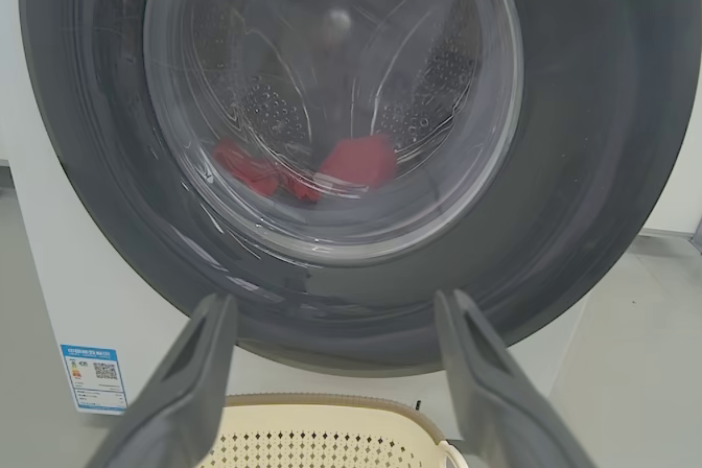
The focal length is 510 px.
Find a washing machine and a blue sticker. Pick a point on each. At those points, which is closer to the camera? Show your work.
Washing machine: pixel (343, 50), depth ≈ 46.2 cm
Blue sticker: pixel (92, 364), depth ≈ 56.3 cm
Depths: 46.2 < 56.3
Answer: washing machine
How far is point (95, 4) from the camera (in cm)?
38.2
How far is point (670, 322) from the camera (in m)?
0.935
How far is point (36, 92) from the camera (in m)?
0.396
